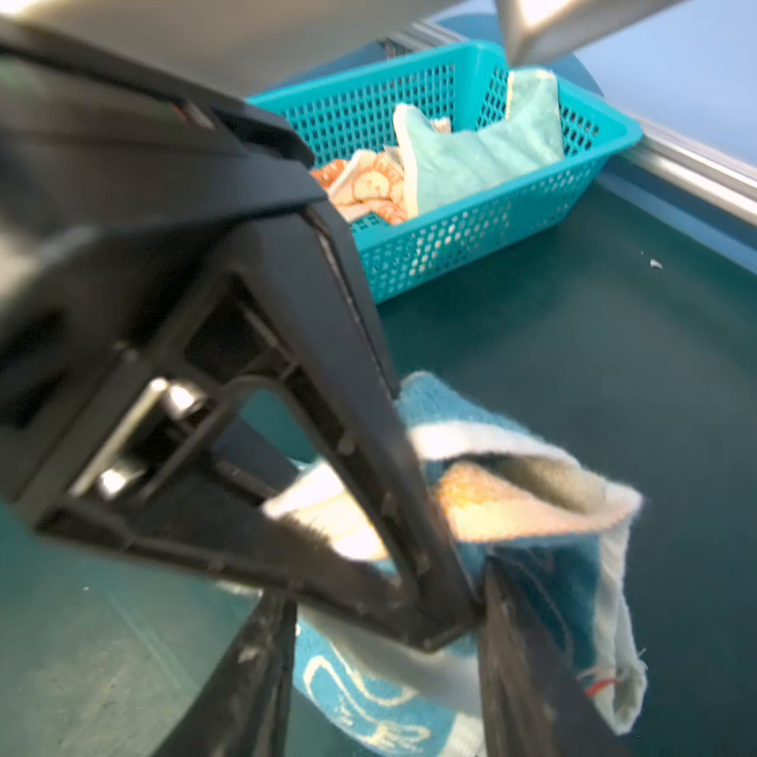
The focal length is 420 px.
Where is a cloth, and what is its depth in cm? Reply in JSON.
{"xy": [460, 164], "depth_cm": 46.7}
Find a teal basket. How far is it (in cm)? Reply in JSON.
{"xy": [451, 80], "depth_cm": 53.5}
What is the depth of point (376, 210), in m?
0.49
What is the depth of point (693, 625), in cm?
25.5
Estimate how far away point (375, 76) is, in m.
0.49
